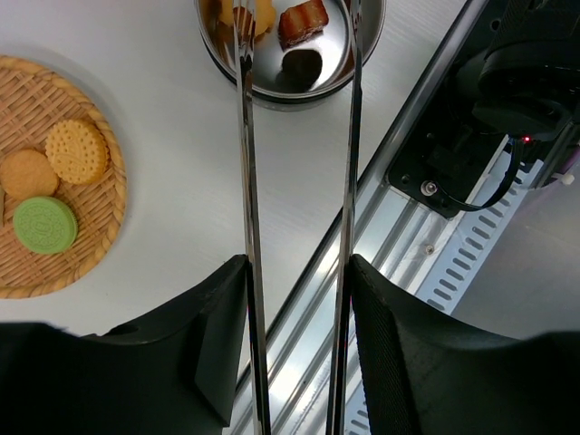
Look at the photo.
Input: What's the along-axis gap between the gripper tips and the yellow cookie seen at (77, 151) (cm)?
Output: about 11.4 centimetres
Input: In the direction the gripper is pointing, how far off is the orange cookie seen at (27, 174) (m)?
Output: about 0.110 metres
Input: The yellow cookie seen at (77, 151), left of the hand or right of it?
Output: left
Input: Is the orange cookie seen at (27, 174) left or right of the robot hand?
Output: left
